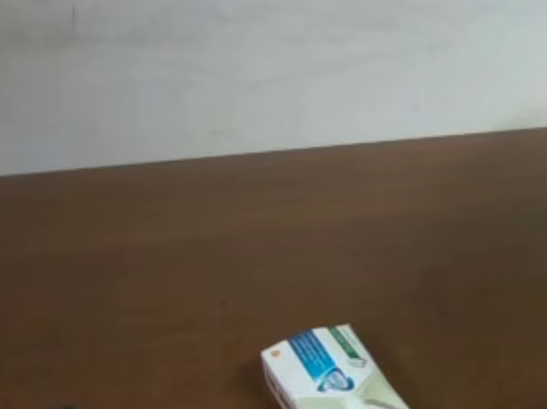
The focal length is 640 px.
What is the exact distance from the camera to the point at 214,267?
18.27 inches

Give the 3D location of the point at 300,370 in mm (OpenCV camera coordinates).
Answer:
(14, 82, 318)

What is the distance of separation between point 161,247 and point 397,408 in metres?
0.257

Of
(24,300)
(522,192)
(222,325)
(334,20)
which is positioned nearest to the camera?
(222,325)

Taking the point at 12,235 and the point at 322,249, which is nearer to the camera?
the point at 322,249

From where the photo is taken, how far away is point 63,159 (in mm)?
632

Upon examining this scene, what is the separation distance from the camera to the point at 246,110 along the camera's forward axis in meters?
0.611

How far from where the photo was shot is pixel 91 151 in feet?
2.061

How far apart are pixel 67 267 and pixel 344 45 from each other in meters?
0.297

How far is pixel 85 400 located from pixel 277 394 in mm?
109

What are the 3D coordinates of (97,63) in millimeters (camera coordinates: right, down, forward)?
(-147, -122, 590)

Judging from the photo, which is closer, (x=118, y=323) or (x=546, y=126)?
(x=118, y=323)

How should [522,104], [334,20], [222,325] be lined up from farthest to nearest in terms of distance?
[522,104] → [334,20] → [222,325]

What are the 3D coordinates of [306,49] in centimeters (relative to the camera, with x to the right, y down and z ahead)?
(3.2, -14.1, 58.6)

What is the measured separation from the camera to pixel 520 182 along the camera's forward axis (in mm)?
522

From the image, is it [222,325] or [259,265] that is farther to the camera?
[259,265]

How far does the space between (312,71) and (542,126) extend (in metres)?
0.243

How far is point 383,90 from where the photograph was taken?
1.979 ft

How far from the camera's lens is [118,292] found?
450mm

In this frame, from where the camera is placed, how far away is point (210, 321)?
0.409 metres

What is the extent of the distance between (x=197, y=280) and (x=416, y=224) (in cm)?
16.7

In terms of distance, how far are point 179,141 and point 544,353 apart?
396mm

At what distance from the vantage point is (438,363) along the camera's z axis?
348 millimetres
